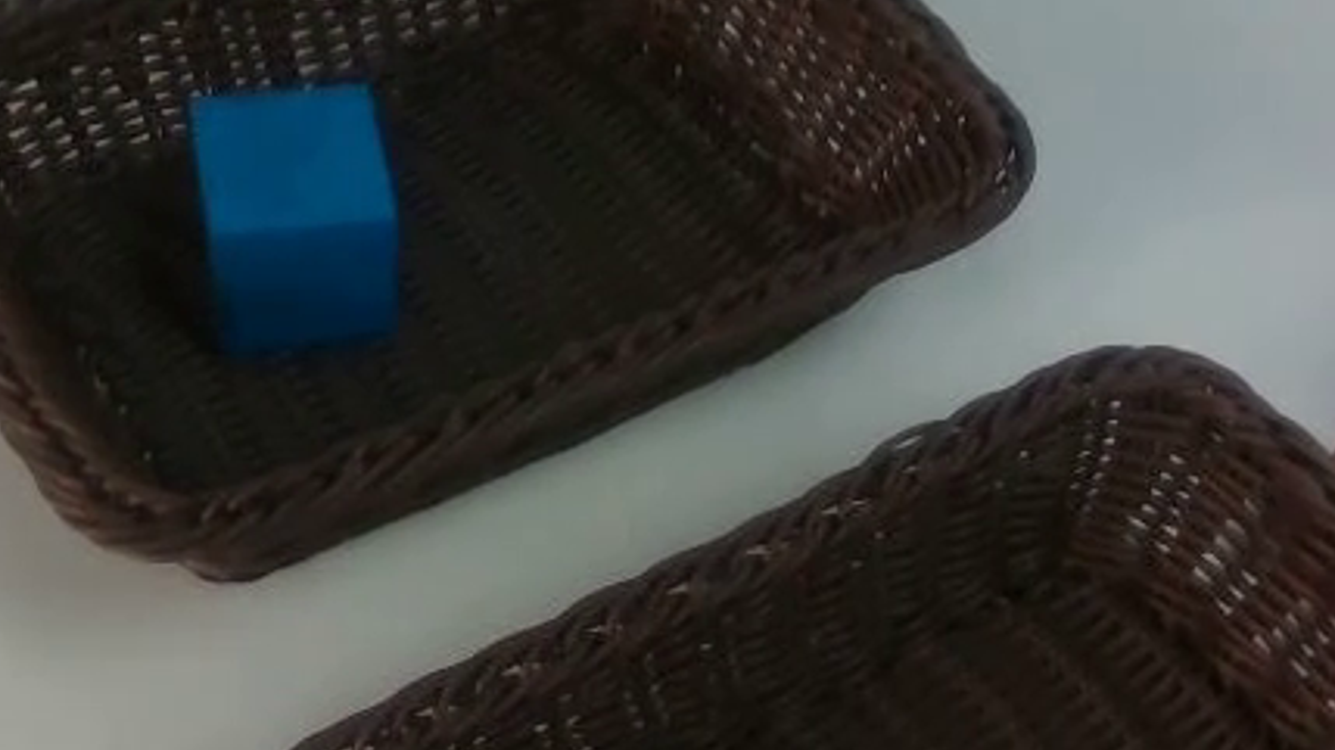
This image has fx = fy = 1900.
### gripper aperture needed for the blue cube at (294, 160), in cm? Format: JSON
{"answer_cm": 4.9}

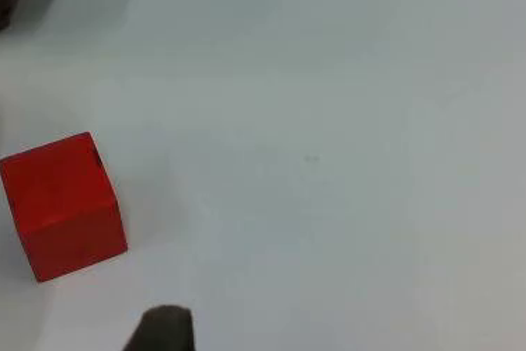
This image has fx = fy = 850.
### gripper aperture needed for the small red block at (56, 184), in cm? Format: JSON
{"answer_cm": 4.8}

